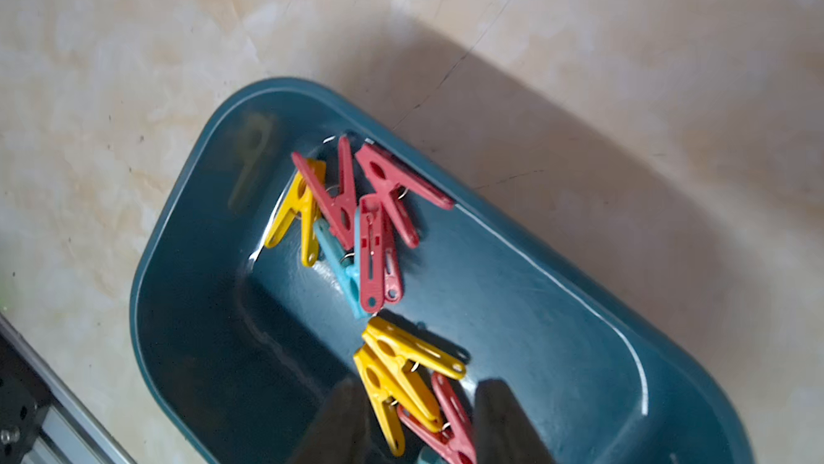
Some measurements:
Q1. Gripper's leading side when heading for the yellow clothespin located at 297,203, camera view: left or right?
A1. left

Q2. If the gripper must move away from the yellow clothespin located at 297,203, should it shift right or left in this view?
A2. right

Q3. Discarding the one that sits lower in the picture, which of the red clothespin located at 387,175 or the light blue clothespin located at 342,265 is kept?
A3. the red clothespin

